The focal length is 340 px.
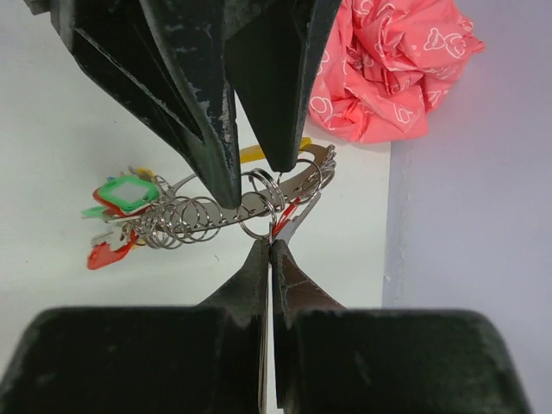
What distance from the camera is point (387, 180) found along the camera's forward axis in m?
0.64

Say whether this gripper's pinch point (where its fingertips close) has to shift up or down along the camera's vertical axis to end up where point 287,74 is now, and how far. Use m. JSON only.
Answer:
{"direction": "up", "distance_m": 0.062}

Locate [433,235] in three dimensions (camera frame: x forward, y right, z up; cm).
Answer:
(61.5, 28.9, -5.1)

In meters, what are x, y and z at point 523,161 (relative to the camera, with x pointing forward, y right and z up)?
(0.511, 0.379, 0.071)

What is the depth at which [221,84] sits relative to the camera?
90mm

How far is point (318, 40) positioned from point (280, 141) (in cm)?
4.1

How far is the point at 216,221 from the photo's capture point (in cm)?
16.0

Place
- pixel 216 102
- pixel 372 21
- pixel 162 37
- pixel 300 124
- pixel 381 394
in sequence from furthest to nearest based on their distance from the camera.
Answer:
pixel 372 21
pixel 300 124
pixel 216 102
pixel 162 37
pixel 381 394

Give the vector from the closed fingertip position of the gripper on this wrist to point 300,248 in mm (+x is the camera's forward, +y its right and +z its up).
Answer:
(333, 37, -41)

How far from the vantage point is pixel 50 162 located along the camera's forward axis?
26.7 cm

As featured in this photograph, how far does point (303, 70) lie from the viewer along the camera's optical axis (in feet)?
0.36

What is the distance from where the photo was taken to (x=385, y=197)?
639 millimetres

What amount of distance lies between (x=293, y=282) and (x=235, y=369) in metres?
0.05

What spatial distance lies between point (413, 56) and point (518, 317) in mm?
428

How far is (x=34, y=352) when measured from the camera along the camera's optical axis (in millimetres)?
31

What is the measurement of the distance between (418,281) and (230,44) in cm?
62.1

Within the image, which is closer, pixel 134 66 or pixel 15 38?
pixel 134 66

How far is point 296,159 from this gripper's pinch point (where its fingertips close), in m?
0.04

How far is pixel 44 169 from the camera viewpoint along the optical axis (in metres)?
0.27

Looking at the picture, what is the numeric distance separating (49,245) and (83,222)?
0.099 ft

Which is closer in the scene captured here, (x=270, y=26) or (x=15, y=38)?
(x=270, y=26)

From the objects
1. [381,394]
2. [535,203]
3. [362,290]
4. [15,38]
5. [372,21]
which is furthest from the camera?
[362,290]

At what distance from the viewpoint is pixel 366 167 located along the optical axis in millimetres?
587

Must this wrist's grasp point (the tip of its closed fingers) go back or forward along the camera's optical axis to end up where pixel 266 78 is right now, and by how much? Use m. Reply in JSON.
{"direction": "back", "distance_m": 0.029}

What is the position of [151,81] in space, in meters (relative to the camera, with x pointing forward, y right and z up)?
(0.104, -0.039, 0.039)

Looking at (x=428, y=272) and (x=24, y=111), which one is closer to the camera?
(x=24, y=111)

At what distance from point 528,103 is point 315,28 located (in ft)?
1.84
